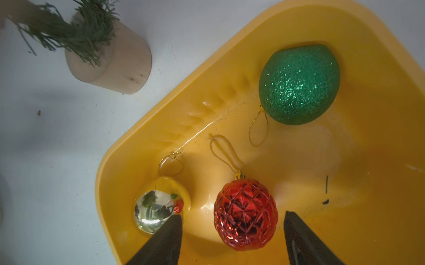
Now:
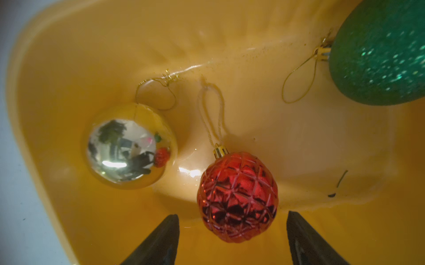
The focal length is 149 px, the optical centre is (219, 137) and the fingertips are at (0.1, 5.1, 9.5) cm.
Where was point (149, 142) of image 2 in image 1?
[168, 200]
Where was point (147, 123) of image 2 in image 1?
[166, 188]
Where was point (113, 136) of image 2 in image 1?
[150, 202]
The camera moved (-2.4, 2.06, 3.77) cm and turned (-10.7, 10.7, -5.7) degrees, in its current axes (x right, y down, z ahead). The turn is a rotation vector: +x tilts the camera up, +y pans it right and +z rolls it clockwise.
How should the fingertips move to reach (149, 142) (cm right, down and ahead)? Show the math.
Same point in image 1: (168, 200)
Lens distortion: small, but non-square pixels can throw off triangulation
Depth by eye ≈ 9.5 cm
Right of the camera = (x − centre x) × depth ÷ focal length = (149 − 219) × 9.5 ÷ 149 = -4.5 cm
Down from the camera = (y − centre y) × depth ÷ focal length = (142 − 137) × 9.5 ÷ 149 = 0.3 cm
From the fingertips = (right, down, depth) − fingertips = (-4.5, 0.3, 9.5) − (0.1, 5.1, 9.5) = (-4.6, -4.8, 0.0) cm
Between the fingers? no
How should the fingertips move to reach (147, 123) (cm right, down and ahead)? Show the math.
Same point in image 1: (166, 188)
Lens distortion: small, but non-square pixels can throw off triangulation
Depth by eye ≈ 9.6 cm
Right of the camera = (x − centre x) × depth ÷ focal length = (147 − 219) × 9.6 ÷ 149 = -4.6 cm
Down from the camera = (y − centre y) × depth ÷ focal length = (123 − 137) × 9.6 ÷ 149 = -0.9 cm
From the fingertips = (right, down, depth) − fingertips = (-4.6, -0.9, 9.6) − (0.1, 5.1, 9.5) = (-4.7, -6.0, 0.1) cm
Between the fingers? no
